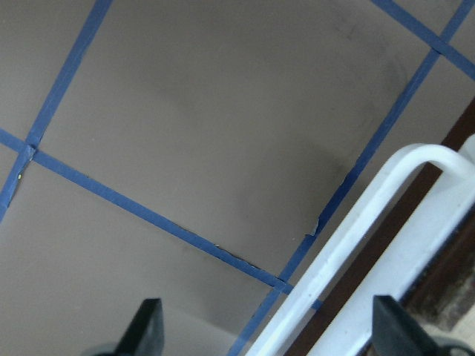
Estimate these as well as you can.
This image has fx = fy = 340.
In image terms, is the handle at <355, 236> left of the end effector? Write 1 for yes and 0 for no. 0
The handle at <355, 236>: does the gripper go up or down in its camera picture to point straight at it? up
